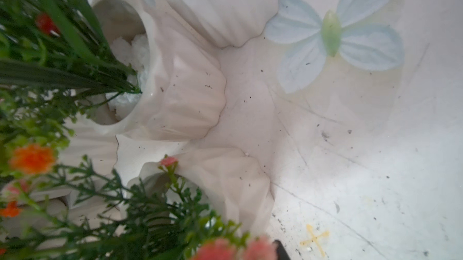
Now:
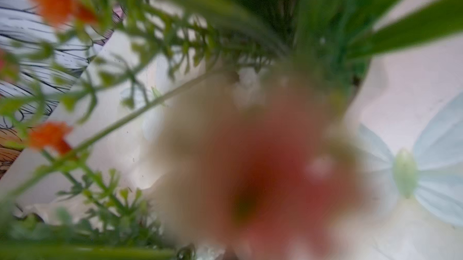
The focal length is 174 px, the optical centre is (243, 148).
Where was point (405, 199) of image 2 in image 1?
[331, 58]
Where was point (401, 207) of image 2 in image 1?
[328, 66]
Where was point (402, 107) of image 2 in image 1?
out of view
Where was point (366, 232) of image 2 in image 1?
[301, 98]
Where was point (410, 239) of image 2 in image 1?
[336, 94]
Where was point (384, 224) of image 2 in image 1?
[315, 87]
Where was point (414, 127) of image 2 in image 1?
out of view
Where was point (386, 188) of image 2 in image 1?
[316, 51]
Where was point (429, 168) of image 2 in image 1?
[350, 23]
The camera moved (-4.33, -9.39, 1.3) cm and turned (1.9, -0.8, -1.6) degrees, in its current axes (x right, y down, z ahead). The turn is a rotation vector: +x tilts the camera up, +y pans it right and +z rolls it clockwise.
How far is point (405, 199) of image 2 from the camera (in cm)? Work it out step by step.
Match in image 1: (331, 58)
Lens distortion: small, but non-square pixels can throw off triangulation
Depth: about 12.5 cm
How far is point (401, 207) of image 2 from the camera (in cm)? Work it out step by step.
Match in image 1: (328, 66)
Lens distortion: small, but non-square pixels can throw off triangulation
Depth: about 12.6 cm
